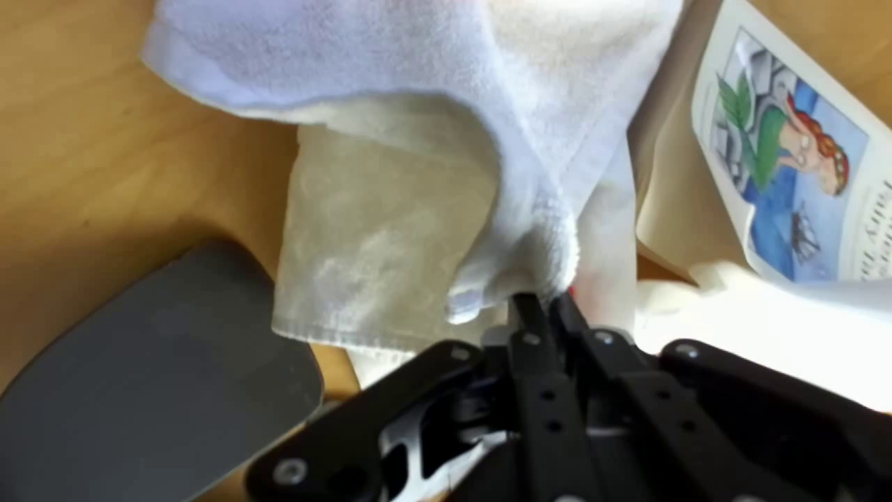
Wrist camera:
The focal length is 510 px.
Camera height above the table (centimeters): 23
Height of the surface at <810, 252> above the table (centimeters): 4
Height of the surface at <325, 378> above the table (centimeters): 0
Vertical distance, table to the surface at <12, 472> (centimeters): 4
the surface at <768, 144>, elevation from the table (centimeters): 3
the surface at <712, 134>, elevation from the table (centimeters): 3
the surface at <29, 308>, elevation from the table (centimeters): 0
